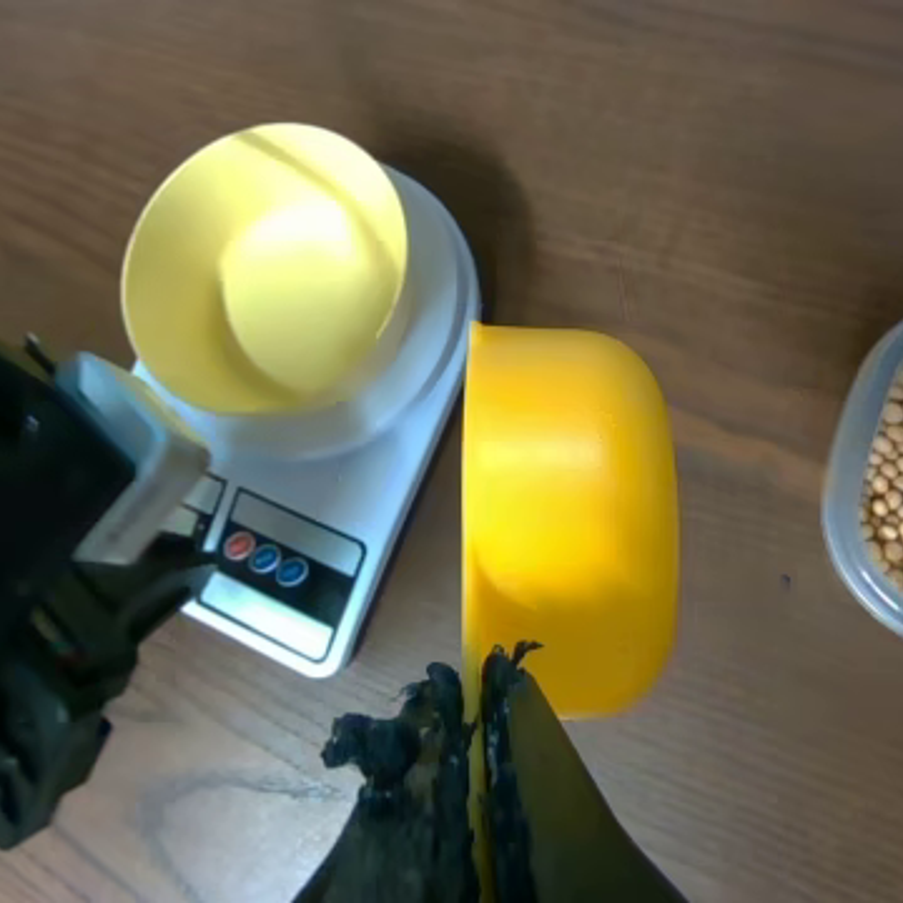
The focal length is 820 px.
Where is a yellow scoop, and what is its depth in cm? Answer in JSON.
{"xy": [264, 267], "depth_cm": 35.9}
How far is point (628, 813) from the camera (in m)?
0.32
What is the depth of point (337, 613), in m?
0.34
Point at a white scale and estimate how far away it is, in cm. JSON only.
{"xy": [302, 497], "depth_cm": 35.5}
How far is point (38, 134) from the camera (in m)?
0.46
